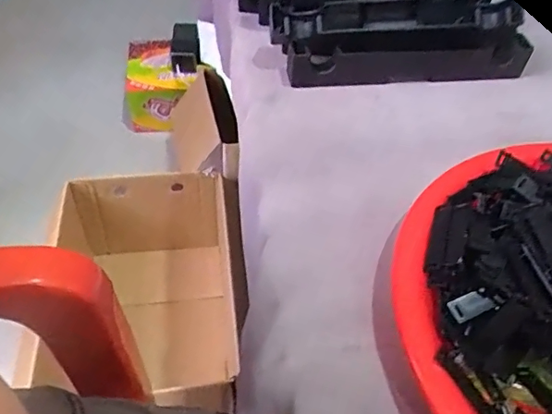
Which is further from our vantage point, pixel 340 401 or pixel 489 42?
pixel 489 42

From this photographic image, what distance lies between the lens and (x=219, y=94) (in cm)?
87.5

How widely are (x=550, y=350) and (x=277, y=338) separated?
12.7cm

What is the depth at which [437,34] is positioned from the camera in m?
0.425

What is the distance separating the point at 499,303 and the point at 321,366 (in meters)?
0.090

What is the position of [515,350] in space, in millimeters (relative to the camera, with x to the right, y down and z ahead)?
(107, 64, 233)

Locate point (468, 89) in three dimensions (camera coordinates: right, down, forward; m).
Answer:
(0.166, -0.101, 0.449)

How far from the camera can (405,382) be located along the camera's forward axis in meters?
0.239

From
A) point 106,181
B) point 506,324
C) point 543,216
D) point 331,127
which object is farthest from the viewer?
point 106,181

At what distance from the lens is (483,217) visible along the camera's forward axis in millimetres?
282

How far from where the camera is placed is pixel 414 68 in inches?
16.98

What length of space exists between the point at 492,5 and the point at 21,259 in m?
0.414

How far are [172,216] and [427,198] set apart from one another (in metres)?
0.657

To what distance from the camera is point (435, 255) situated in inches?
10.55

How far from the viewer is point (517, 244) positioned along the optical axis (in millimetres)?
252

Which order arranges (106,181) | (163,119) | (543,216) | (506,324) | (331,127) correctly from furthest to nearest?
(163,119) → (106,181) → (331,127) → (543,216) → (506,324)

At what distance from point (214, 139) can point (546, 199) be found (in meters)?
1.383

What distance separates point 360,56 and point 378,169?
3.78 inches

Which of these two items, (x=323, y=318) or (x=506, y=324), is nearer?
(x=506, y=324)

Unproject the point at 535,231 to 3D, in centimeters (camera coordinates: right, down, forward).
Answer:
(12.9, 1.2, 25.9)

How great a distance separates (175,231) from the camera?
0.926 metres

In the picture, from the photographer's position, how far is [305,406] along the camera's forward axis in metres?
0.243

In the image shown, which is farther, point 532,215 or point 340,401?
point 532,215
